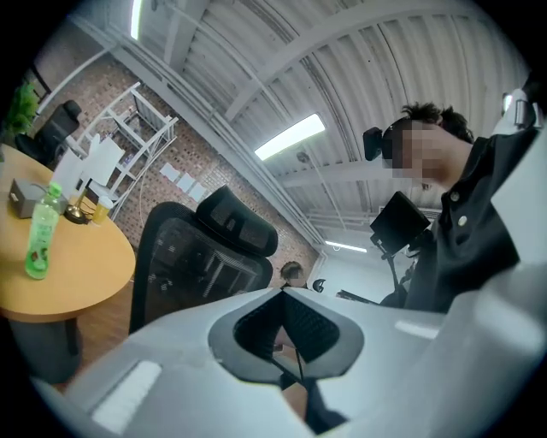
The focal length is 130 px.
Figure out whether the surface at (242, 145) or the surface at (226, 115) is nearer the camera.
the surface at (226, 115)
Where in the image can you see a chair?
(202, 257)
